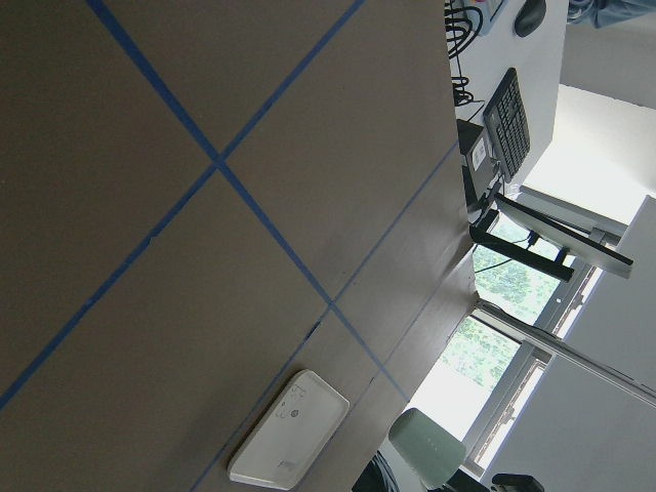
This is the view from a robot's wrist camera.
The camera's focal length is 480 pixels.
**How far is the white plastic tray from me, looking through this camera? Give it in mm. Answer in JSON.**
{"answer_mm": 916}

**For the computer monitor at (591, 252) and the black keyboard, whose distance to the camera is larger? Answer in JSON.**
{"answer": "black keyboard"}

